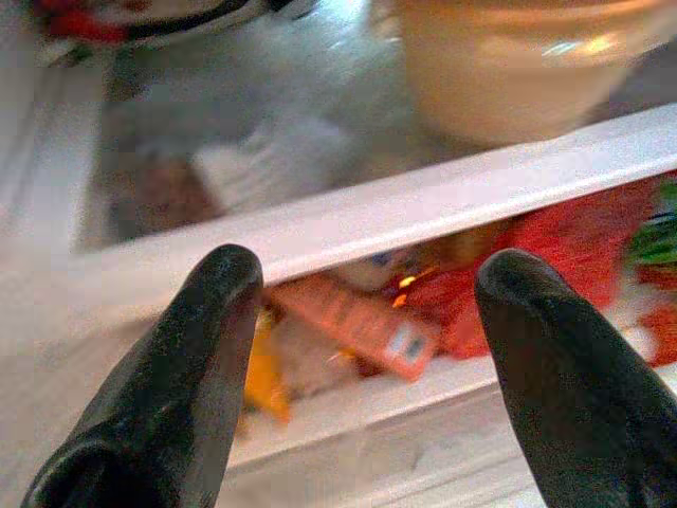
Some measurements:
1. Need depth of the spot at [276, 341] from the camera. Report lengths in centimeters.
roughly 36.6 cm
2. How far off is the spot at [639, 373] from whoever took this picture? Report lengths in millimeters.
roughly 62 mm
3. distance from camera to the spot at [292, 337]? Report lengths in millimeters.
roughly 368 mm
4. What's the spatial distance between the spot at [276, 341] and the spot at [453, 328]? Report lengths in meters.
roughly 0.154 m
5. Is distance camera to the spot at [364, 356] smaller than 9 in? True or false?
false
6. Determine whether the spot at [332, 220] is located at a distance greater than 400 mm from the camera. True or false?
false
